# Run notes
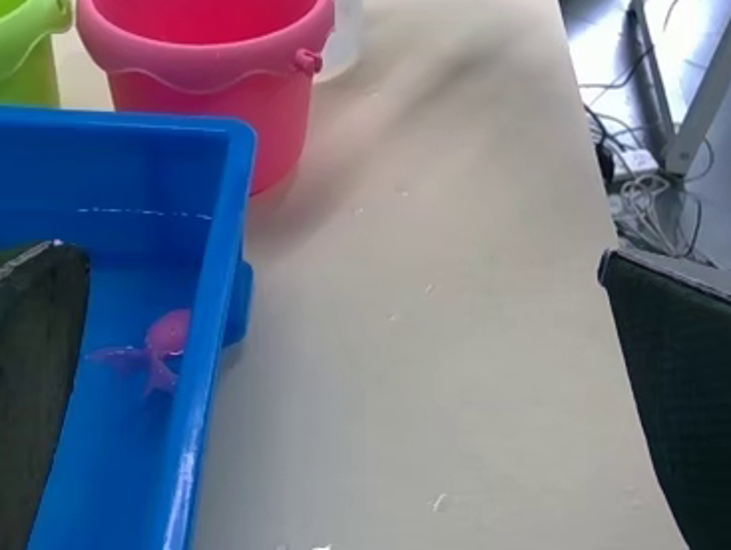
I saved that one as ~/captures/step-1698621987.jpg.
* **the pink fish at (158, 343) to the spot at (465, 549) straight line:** 13 centimeters.
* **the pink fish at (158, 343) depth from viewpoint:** 29 centimeters.
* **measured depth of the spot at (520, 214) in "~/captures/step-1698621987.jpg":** 38 centimeters.
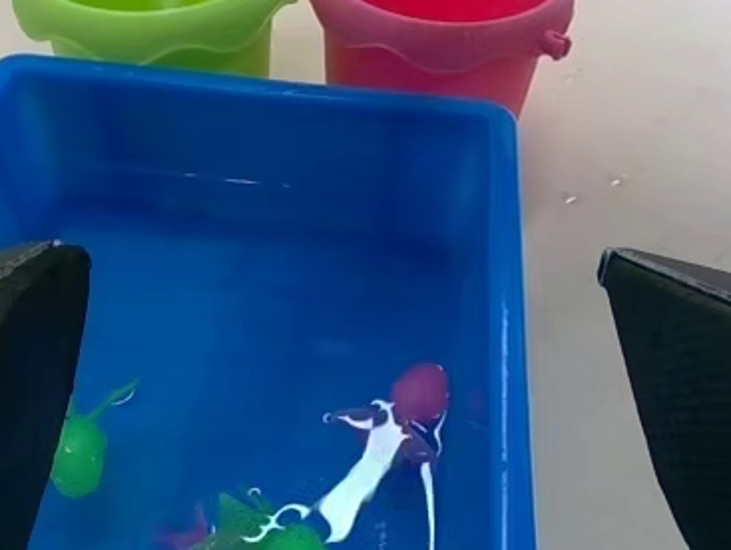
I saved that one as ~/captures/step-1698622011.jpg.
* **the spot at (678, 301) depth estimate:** 8 centimeters.
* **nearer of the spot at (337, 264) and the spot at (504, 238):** The spot at (504, 238).
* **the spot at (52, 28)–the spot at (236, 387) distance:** 16 centimeters.
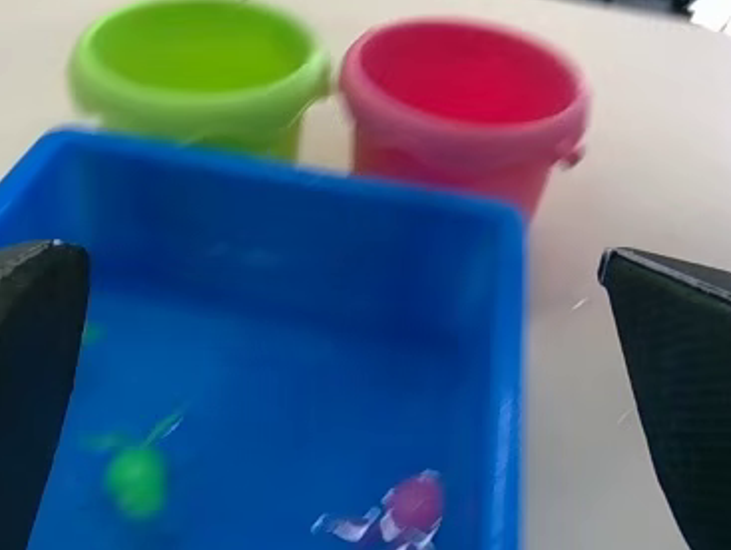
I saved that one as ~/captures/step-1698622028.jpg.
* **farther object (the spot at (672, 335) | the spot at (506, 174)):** The spot at (506, 174).
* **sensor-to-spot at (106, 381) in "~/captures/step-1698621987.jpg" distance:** 28 centimeters.
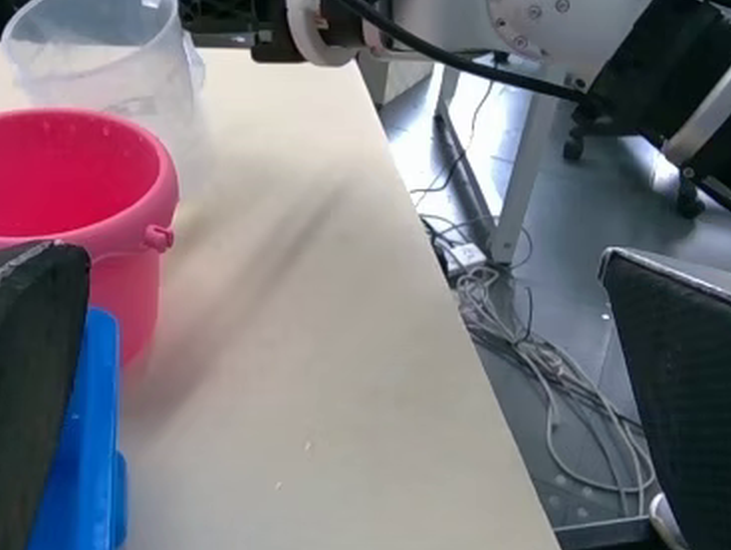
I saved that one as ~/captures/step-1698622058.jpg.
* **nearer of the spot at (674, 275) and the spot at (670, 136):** The spot at (674, 275).
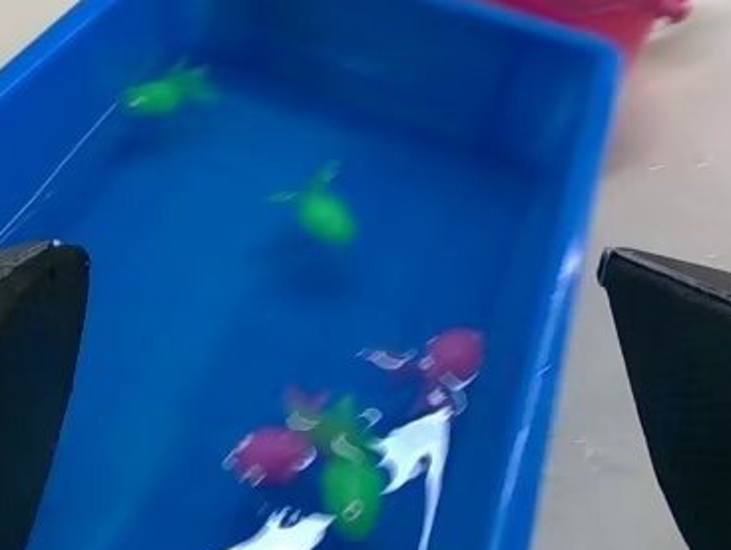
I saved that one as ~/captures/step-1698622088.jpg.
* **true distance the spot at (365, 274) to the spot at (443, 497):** 9 centimeters.
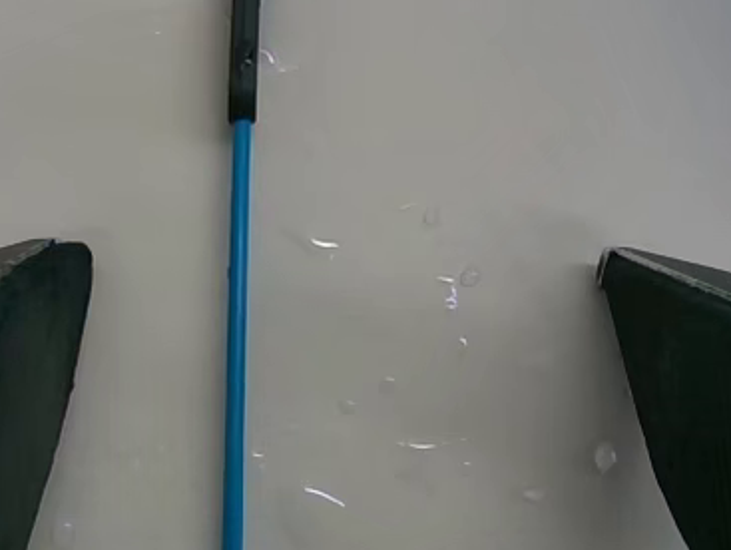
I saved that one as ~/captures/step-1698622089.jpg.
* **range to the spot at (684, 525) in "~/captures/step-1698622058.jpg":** 8 centimeters.
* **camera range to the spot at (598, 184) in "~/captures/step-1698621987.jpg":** 40 centimeters.
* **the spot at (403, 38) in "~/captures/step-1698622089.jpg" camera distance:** 11 centimeters.
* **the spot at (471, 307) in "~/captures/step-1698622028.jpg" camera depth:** 32 centimeters.
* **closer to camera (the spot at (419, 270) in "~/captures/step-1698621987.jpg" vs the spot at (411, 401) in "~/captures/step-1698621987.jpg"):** The spot at (411, 401) in "~/captures/step-1698621987.jpg".
